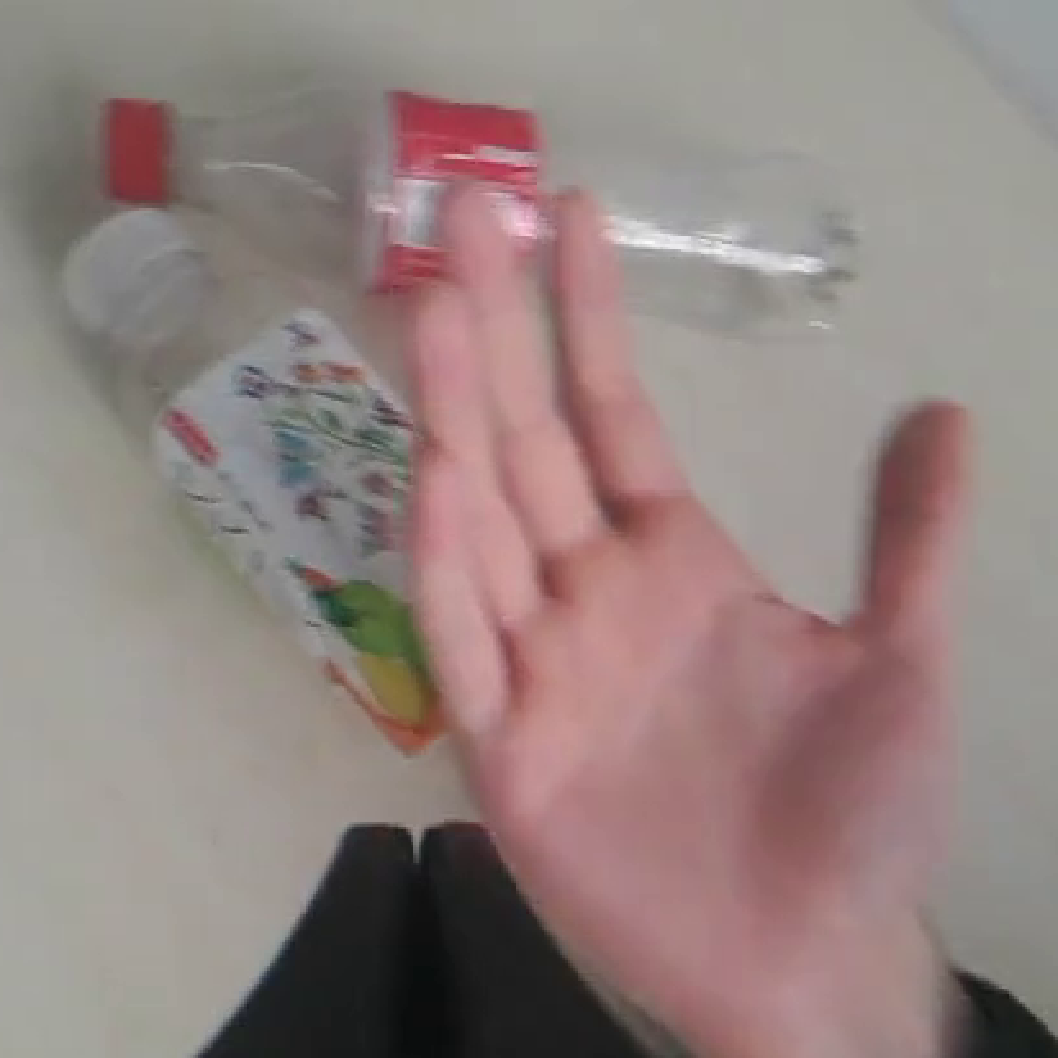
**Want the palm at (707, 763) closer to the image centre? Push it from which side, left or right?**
right

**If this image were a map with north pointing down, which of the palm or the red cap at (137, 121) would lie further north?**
the palm

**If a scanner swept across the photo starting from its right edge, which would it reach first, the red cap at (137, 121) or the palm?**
the palm

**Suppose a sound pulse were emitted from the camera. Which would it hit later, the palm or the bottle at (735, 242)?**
the bottle

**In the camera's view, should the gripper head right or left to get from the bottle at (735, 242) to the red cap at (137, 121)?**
left

